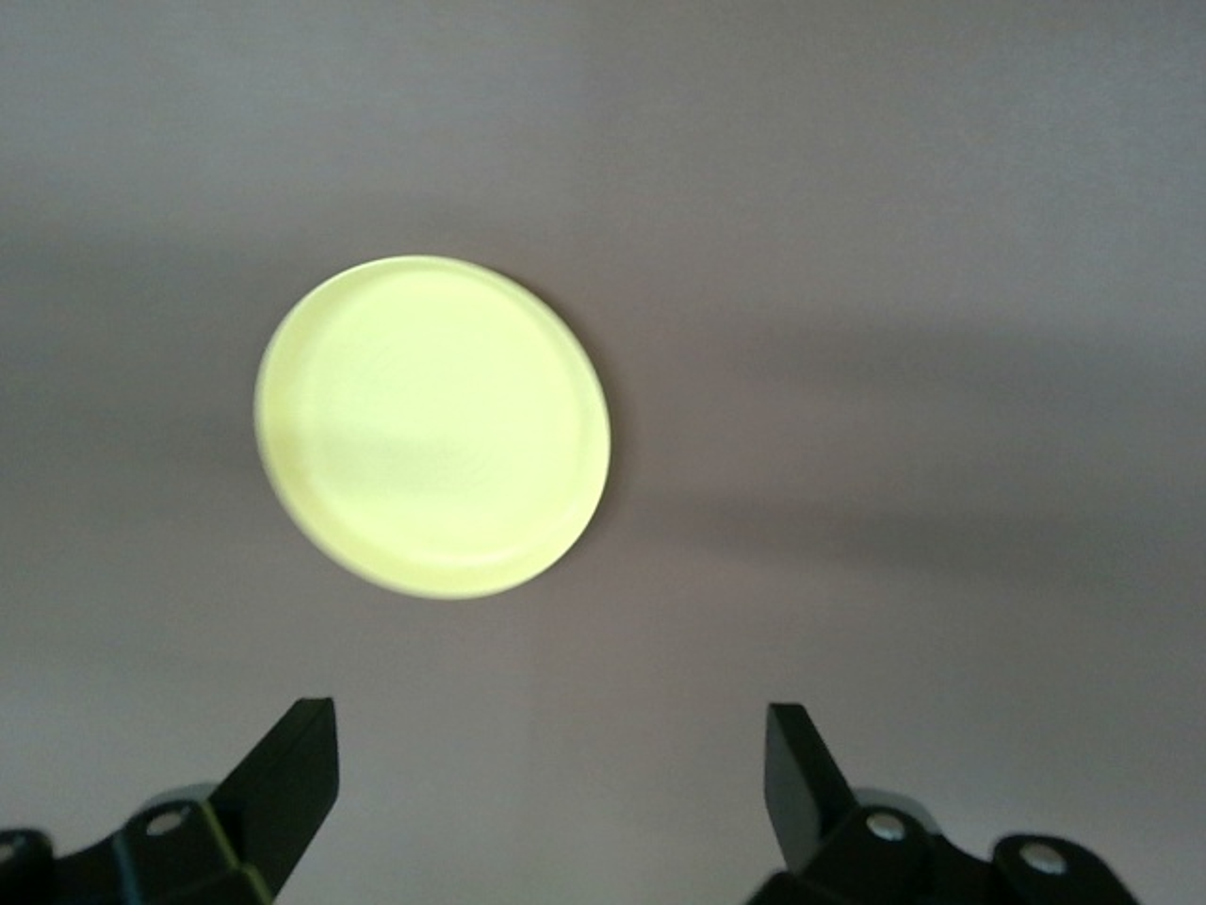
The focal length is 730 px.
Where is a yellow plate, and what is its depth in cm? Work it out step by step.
Position in the image: (434, 432)
Endpoints: (304, 298), (561, 556)
Size in pixels = sqrt((561 - 304)**2 + (556 - 298)**2) = 364 px
Real size ~ 18.9 cm
Depth = focal length * real size / size in pixels = 730 * 18.9 / 364 = 37.9 cm
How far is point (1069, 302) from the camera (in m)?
0.345
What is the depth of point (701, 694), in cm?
43.5
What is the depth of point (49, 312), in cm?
39.0
